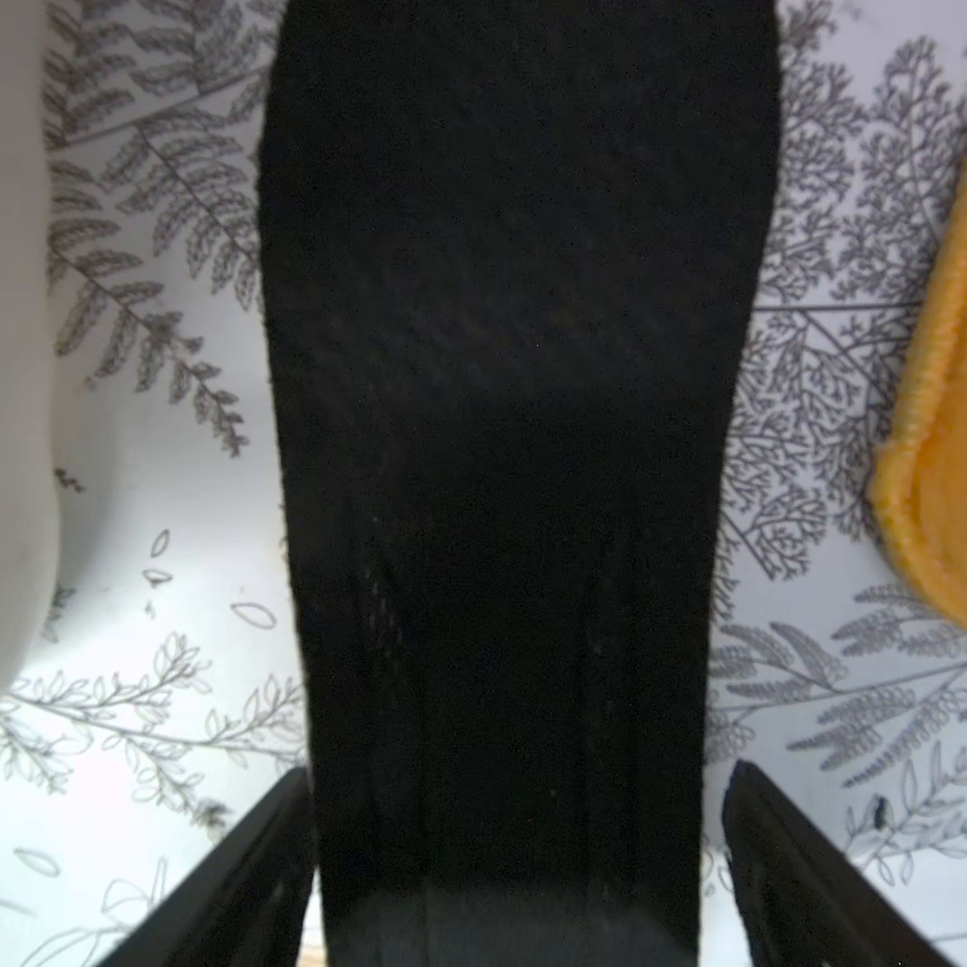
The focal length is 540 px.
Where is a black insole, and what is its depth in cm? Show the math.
Position in the image: (515, 378)
Opposite edges: (284, 483), (720, 483)
Apparent span = 720 - 284 = 436 px
Physical span ≈ 7.0 cm
Distance = focal length * physical span / apparent span = 540 * 7.0 / 436 = 8.7 cm
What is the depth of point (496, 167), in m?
0.080
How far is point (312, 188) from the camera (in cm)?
8.0
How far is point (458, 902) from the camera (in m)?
0.092
